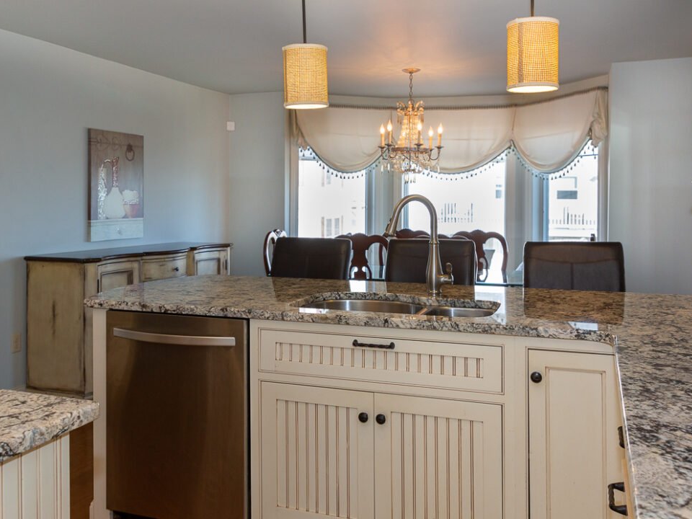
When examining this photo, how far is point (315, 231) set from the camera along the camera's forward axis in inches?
264

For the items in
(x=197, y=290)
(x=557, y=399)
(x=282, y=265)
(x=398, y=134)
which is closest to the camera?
(x=557, y=399)

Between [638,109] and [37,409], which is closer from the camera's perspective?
[37,409]

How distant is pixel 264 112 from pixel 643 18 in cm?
349

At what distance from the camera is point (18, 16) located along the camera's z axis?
12.1 ft

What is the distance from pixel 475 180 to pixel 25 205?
4055 mm

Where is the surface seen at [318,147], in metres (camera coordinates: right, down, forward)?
(-0.26, -1.08, 6.41)

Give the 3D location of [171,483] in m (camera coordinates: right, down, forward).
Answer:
(-0.60, 0.77, 2.26)

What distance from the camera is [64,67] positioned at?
444cm

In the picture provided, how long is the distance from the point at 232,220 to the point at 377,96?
186 centimetres

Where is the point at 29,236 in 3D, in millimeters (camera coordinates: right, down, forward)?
(-2011, -149, 4202)

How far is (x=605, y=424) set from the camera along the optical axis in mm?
1798

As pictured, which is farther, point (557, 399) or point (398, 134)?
point (398, 134)

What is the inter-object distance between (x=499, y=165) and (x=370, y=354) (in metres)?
4.75

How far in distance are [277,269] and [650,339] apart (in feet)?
6.76

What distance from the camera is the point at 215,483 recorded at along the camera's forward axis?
2.22 meters

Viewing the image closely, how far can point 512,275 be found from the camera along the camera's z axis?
187 inches

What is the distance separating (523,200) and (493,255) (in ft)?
1.97

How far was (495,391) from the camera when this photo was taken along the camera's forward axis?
75.8 inches

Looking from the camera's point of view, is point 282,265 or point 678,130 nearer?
point 282,265

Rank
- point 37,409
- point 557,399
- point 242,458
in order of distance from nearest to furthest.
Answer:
point 37,409 < point 557,399 < point 242,458

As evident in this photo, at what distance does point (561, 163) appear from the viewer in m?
5.87

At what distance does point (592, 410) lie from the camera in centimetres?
182
